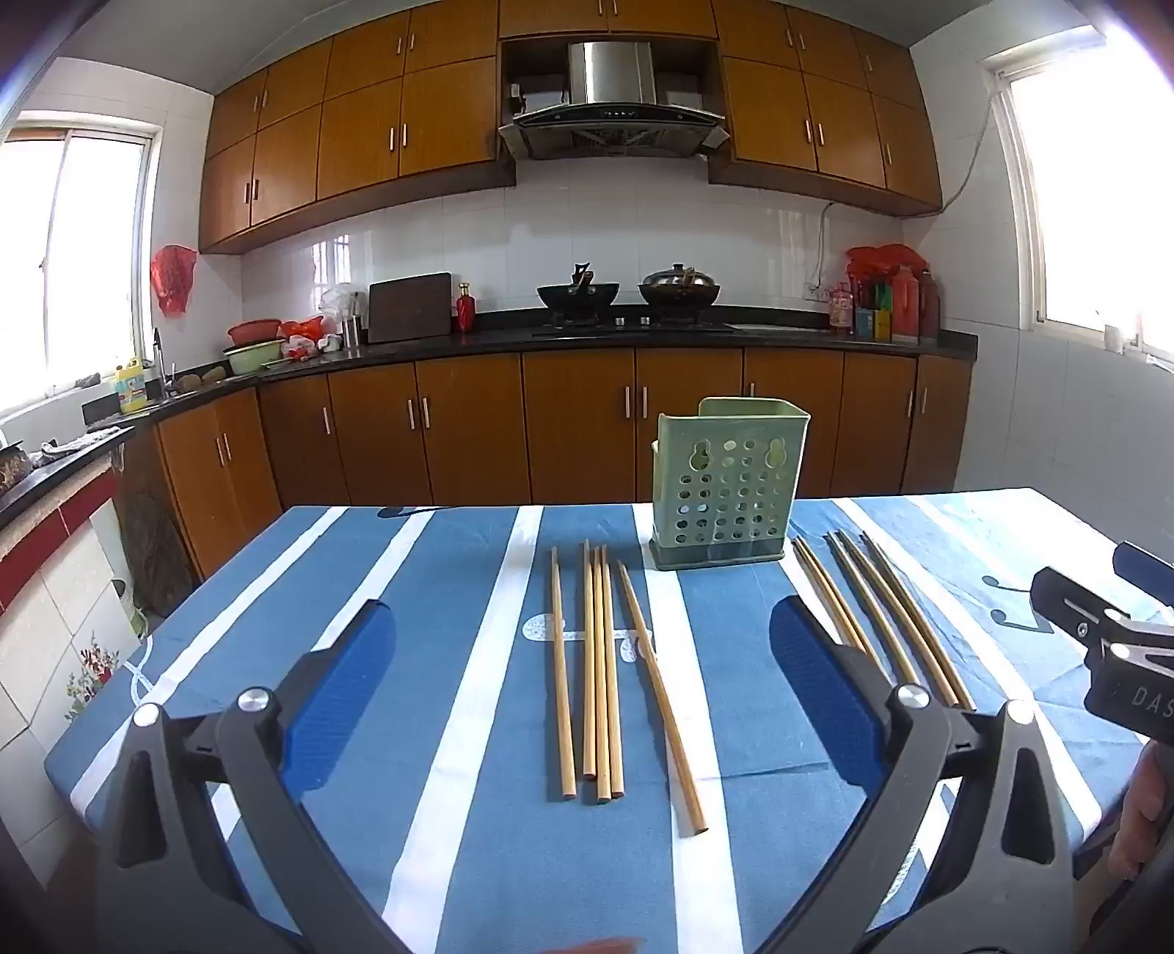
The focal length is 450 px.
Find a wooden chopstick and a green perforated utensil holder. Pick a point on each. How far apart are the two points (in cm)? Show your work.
Wooden chopstick: pixel (633, 607), depth ≈ 33.8 cm
Green perforated utensil holder: pixel (723, 465), depth ≈ 35.8 cm
Offset across the image ≈ 13.4 cm
Depth offset = 35.8 − 33.8 = 2.0 cm
Total distance = √(offset across the image² + depth offset²) = √(13.4² + 2.0²) = 13.5 cm
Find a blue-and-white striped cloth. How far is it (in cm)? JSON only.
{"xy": [442, 809], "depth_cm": 17.8}
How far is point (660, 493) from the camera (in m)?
0.374
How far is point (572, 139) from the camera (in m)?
1.423
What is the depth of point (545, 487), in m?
1.599
